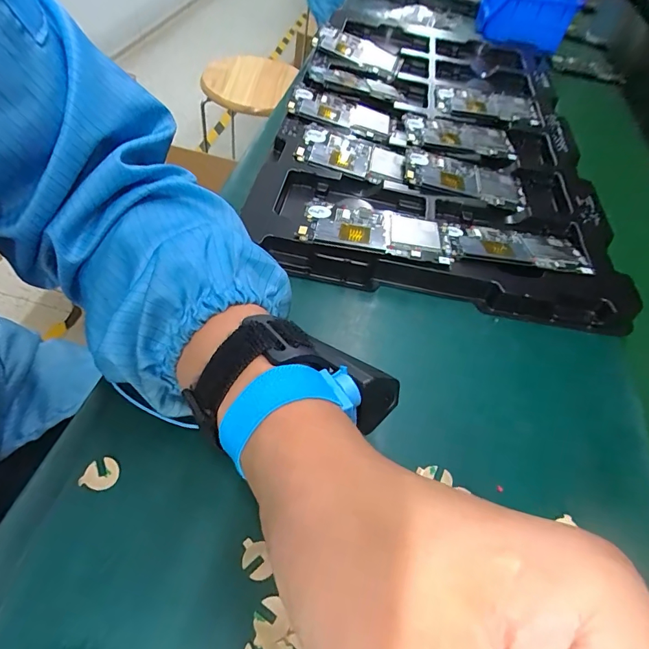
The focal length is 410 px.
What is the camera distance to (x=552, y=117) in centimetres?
48.6

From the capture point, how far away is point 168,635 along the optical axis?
190 mm

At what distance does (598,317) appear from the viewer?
325 mm

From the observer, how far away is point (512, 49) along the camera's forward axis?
58.7 cm

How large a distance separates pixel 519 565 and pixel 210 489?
173 millimetres

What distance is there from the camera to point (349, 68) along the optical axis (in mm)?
533

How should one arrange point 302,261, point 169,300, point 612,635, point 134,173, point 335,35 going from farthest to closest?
point 335,35
point 302,261
point 134,173
point 169,300
point 612,635

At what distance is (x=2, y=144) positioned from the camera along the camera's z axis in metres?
0.21

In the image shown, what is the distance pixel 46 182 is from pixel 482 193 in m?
0.36

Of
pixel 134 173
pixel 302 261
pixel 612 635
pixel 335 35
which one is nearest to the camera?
pixel 612 635

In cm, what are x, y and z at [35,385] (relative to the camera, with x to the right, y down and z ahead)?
(-26.9, 5.6, 38.1)

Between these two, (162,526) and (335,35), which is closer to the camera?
(162,526)

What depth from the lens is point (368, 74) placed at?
526 millimetres

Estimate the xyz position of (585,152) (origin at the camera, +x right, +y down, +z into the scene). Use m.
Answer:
(0.450, -0.296, 0.704)

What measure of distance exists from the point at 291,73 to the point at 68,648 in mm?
1285

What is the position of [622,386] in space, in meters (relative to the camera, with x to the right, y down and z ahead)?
(0.222, 0.046, 0.305)

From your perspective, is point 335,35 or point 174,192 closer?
point 174,192

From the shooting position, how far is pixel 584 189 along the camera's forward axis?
412 millimetres

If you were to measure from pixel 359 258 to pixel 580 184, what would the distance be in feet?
0.88

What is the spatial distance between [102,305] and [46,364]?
21.7cm

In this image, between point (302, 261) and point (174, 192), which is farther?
point (302, 261)

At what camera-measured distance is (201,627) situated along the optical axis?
0.634 ft

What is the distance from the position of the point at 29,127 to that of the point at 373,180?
10.97 inches
